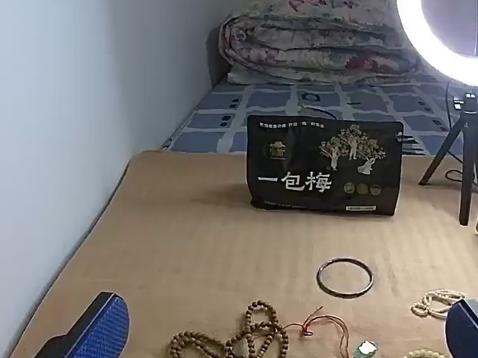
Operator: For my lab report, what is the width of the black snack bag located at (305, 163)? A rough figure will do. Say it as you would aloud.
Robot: fourteen centimetres
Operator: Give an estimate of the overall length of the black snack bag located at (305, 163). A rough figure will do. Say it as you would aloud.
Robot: twenty-four centimetres
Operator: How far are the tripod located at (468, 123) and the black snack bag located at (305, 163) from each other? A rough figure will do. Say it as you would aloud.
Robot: twenty-seven centimetres
